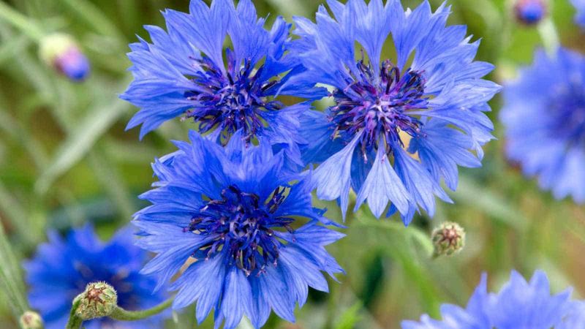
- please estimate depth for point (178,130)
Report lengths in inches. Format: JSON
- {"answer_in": 11.8}
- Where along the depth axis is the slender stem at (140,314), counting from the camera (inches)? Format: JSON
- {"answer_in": 7.6}
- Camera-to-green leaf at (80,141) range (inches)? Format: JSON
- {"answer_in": 11.0}
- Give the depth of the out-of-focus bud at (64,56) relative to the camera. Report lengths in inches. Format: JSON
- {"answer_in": 10.4}
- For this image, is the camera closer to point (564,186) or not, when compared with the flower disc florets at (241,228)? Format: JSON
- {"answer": false}
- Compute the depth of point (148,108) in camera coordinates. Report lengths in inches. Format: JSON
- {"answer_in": 7.6}
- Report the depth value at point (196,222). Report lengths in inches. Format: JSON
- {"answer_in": 7.5}
